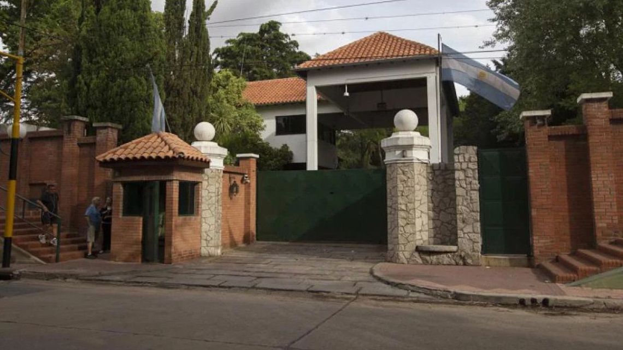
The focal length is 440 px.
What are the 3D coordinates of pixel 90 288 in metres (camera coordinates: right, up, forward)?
(-4.56, -2.34, 9.12)

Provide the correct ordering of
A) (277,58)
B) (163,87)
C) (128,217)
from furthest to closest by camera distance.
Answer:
(277,58), (163,87), (128,217)

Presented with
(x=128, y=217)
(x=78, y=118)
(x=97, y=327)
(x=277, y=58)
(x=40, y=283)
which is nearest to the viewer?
(x=97, y=327)

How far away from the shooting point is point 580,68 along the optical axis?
15.5 meters

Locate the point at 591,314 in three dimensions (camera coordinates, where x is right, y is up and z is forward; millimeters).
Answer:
(4388, -2196, 6918)

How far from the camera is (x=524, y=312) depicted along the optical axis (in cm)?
708

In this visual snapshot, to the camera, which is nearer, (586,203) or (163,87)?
(586,203)

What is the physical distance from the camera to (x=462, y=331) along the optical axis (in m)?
5.74

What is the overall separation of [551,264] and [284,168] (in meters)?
17.9

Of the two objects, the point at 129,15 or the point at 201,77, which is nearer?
the point at 129,15

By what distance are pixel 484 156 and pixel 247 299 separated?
695 centimetres

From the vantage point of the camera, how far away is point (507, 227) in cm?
1095

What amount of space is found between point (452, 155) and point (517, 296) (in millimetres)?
18931

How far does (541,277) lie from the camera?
925cm

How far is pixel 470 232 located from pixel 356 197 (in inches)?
200

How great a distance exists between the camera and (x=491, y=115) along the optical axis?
3431 centimetres

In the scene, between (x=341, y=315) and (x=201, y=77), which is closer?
(x=341, y=315)

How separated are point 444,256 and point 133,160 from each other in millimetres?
8413

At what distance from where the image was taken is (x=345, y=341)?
5.20 metres

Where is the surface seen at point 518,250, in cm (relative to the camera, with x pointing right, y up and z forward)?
(510, -186, 1084)

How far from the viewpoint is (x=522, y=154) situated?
1095cm

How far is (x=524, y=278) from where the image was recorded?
9.20 m

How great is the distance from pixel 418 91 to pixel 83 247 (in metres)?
17.1
